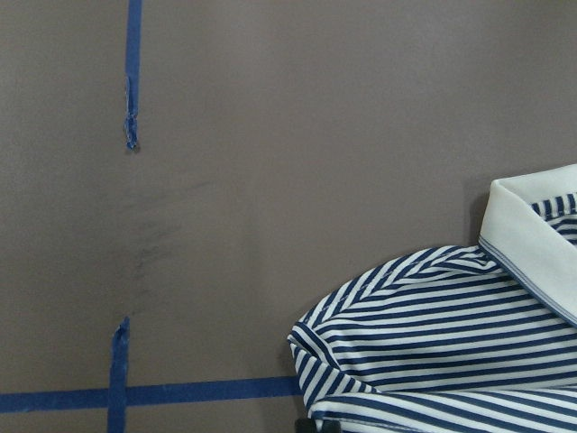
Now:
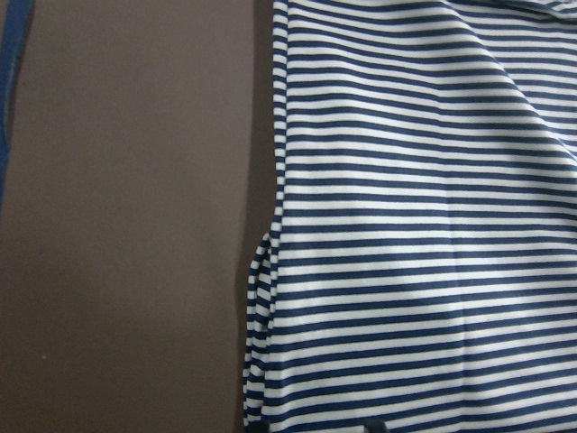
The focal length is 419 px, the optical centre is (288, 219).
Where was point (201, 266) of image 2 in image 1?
out of view
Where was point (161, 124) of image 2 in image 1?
out of view
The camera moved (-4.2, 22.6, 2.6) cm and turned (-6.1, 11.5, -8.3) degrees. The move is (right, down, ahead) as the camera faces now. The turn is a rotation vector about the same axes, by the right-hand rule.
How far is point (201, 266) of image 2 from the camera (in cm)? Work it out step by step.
Same point in image 1: out of view, so can't triangulate
Depth ~ 17.3 cm
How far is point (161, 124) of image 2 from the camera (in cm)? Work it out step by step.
Same point in image 1: out of view, so can't triangulate
Depth ~ 17.9 cm
